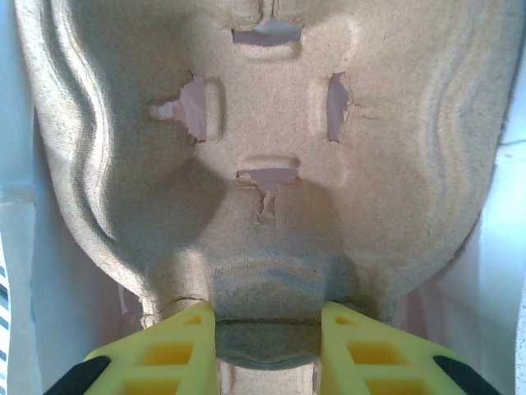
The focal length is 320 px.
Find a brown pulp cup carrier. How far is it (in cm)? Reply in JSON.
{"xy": [263, 123], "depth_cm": 10.9}
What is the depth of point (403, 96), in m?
0.078
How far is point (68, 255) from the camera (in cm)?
8.6
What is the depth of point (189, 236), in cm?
9.3
